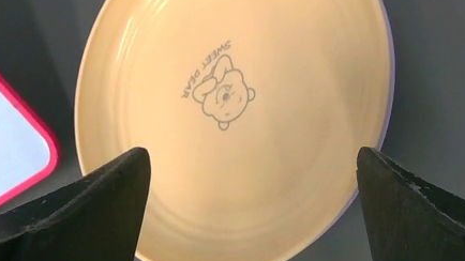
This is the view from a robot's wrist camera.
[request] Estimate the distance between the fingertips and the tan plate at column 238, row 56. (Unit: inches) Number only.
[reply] 4.0
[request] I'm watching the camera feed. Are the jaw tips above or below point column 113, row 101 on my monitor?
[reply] below
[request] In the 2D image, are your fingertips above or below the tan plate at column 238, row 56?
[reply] below
